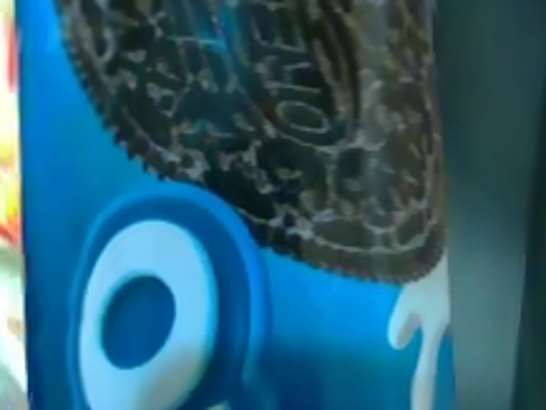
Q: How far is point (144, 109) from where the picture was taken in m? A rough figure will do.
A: 0.07 m
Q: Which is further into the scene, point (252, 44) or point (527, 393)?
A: Point (527, 393)
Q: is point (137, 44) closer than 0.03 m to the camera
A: No
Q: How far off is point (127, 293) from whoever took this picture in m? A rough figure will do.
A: 0.07 m
